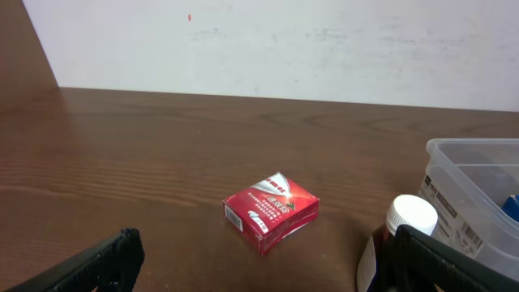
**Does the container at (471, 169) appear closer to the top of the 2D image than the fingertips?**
Yes.

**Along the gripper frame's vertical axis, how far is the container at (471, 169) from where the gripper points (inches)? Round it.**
The TCP, moving up or down in gripper coordinates to center on the container at (471, 169), needs to go 3 in down.

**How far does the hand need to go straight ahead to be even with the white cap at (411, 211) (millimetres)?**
Approximately 74 mm.

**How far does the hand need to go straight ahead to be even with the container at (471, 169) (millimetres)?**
Approximately 190 mm.

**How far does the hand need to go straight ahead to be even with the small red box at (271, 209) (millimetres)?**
Approximately 151 mm.

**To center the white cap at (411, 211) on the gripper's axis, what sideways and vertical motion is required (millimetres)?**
Move the gripper 106 mm right and 49 mm down.

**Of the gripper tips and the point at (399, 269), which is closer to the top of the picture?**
The gripper tips are closer to the top edge than the point at (399, 269).

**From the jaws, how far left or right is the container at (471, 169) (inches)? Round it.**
Roughly 10 in right for the container at (471, 169).

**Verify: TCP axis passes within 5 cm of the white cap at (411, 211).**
no

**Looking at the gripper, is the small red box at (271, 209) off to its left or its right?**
Confirmed: right.

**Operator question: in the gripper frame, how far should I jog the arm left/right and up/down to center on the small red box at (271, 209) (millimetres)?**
Shift 11 mm right and 111 mm down.

